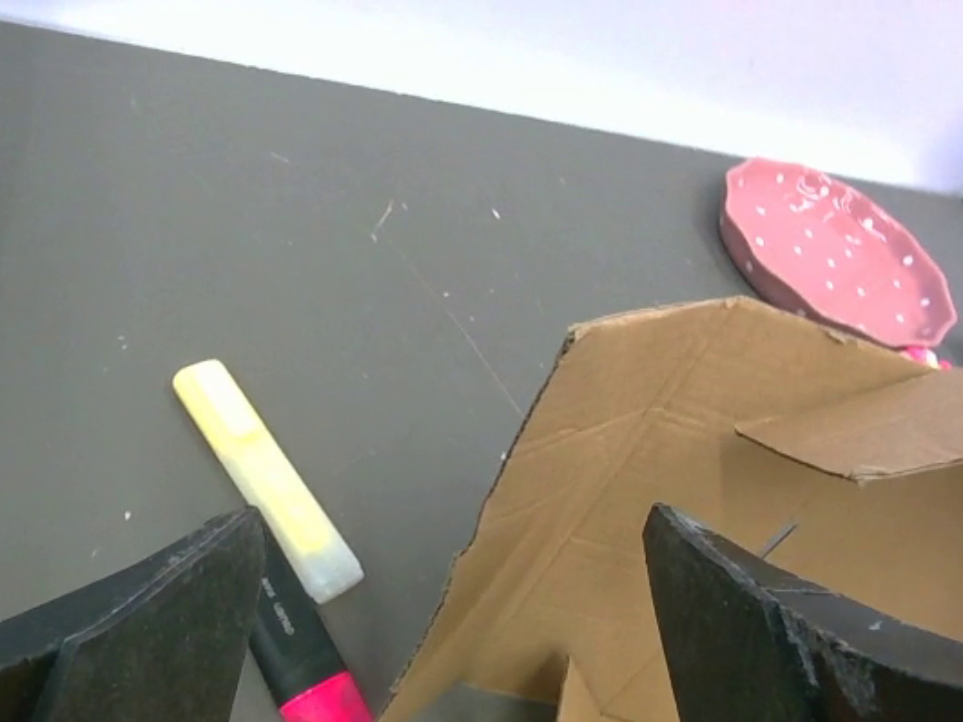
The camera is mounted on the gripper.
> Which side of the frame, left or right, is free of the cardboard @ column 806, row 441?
left
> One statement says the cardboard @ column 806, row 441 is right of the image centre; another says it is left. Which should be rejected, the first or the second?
the second
